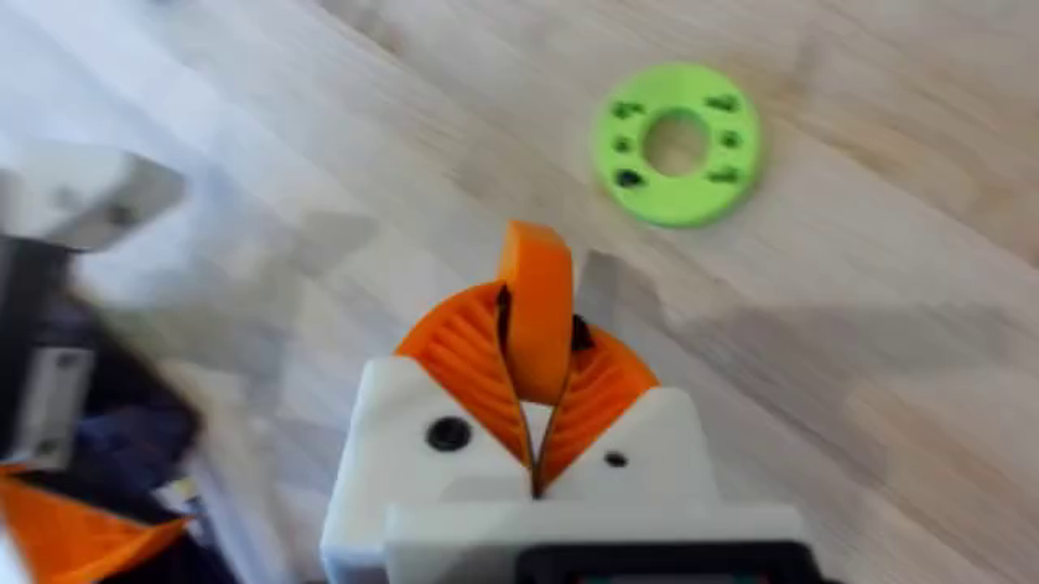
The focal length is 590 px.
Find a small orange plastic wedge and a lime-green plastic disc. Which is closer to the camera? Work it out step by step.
Small orange plastic wedge: at (536, 270), depth ≈ 18.9 cm
Lime-green plastic disc: at (676, 201), depth ≈ 32.2 cm
Compare the depths: 18.9 < 32.2
Closer to the camera: small orange plastic wedge
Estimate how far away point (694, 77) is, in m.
0.323
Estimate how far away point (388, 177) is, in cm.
38.8
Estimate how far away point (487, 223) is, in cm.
36.9
